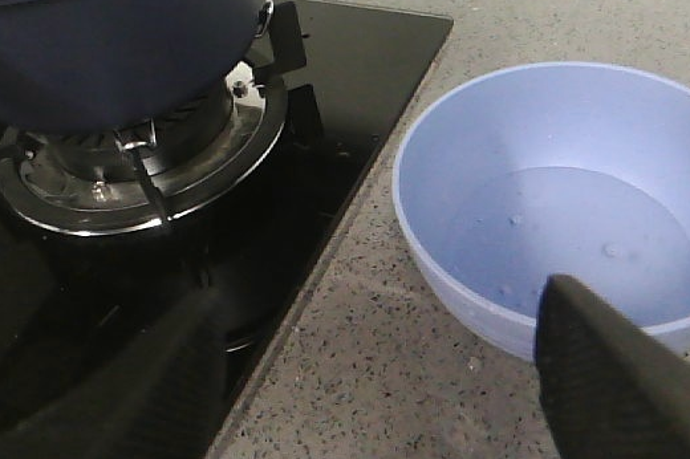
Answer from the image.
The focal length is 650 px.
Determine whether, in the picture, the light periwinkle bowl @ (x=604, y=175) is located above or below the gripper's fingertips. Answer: The light periwinkle bowl @ (x=604, y=175) appears above the gripper's fingertips in the picture.
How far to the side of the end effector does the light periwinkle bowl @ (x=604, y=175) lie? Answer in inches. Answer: Looks like 4.4 inches to the right.
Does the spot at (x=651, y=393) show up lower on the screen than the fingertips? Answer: Yes.
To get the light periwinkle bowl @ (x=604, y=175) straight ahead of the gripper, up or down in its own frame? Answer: It's down.
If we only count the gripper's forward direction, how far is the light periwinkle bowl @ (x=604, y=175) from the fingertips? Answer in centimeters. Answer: About 19.6 centimeters.
